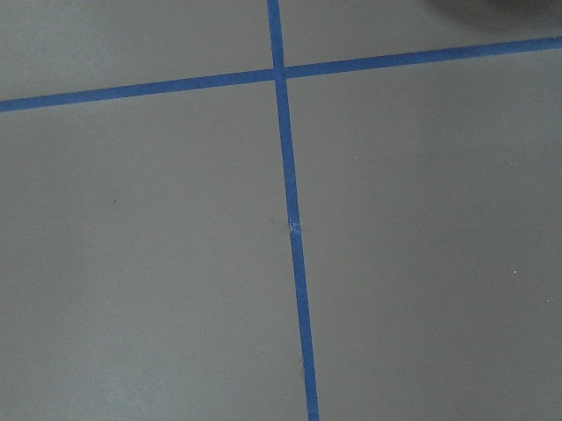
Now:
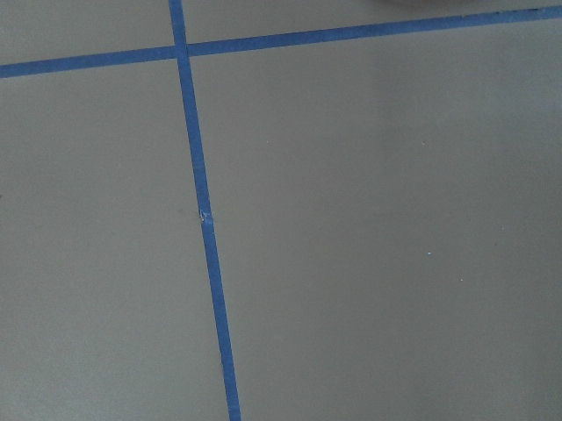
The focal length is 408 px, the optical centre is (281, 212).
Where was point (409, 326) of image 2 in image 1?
[491, 344]
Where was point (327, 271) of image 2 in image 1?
[410, 284]
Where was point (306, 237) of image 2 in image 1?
[390, 250]
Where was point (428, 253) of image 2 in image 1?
[513, 272]
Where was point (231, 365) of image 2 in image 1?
[312, 369]
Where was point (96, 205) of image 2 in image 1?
[196, 212]
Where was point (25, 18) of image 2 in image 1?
[144, 45]
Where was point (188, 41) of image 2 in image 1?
[286, 64]
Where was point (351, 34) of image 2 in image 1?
[441, 56]
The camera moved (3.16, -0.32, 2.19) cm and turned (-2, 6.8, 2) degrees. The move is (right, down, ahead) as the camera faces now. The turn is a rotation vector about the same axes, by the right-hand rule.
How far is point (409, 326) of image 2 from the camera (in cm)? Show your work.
Same point in image 1: (491, 344)
Lens distortion: small
With the camera's turn undone = (491, 344) rotated by (2, -6.8, -2) degrees = (435, 316)
Shift in x = 435 − 409 = 26 px
Pixels from centre = 435 − 281 = 154 px
Depth = (focal length × move right − pixels from centre × move ahead) ÷ shift = (408 × 3.16 − 154 × 2.19) ÷ 26 = (1289.28 − 337.26) ÷ 26 = 952.02 ÷ 26 = 36.6 cm
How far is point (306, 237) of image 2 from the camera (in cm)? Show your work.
Same point in image 1: (390, 250)
Lens distortion: small
With the camera's turn undone = (390, 250) rotated by (2, -6.8, -2) degrees = (340, 232)
Shift in x = 340 − 306 = 34 px
Pixels from centre = 340 − 281 = 59 px
Depth = (focal length × move right − pixels from centre × move ahead) ÷ shift = (408 × 3.16 − 59 × 2.19) ÷ 34 = (1289.28 − 129.21) ÷ 34 = 1160.07 ÷ 34 = 34.1 cm
